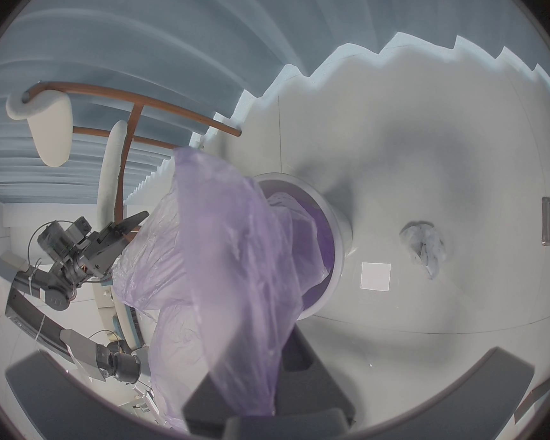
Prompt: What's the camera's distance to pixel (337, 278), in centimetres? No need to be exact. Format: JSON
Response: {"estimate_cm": 18}

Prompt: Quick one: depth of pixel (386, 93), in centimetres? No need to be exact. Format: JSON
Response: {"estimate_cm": 32}

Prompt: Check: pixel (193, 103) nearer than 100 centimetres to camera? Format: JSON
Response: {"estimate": true}

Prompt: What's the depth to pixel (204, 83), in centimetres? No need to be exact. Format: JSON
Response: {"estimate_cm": 45}

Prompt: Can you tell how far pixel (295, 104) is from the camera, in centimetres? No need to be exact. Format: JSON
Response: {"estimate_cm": 48}

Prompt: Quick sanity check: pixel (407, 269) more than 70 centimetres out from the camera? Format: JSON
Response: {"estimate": false}

